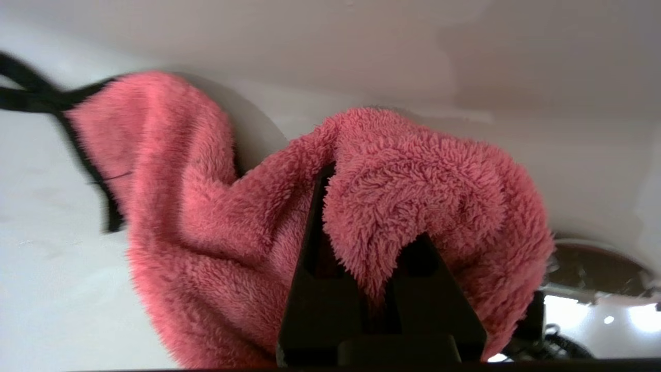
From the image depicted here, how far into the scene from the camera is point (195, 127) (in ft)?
0.425

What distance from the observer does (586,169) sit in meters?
0.125

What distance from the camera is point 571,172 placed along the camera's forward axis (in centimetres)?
12.6

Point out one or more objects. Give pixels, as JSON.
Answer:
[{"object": "towel", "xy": [403, 191]}]

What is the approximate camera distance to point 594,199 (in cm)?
12.6
